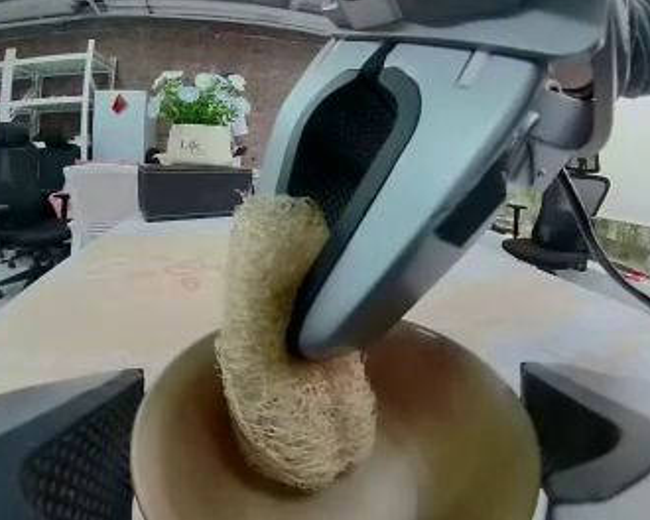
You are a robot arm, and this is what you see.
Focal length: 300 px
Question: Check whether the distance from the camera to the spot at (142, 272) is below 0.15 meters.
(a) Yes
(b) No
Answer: (b)

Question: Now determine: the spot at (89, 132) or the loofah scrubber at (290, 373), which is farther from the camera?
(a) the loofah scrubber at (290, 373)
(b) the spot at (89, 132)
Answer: (b)

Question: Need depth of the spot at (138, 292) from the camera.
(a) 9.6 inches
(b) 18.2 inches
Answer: (a)

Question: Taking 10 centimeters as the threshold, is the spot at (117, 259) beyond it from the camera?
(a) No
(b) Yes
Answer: (b)

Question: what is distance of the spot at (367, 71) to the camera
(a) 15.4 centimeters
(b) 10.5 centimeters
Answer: (b)

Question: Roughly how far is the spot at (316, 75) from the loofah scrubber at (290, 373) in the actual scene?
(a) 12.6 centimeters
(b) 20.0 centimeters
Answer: (a)

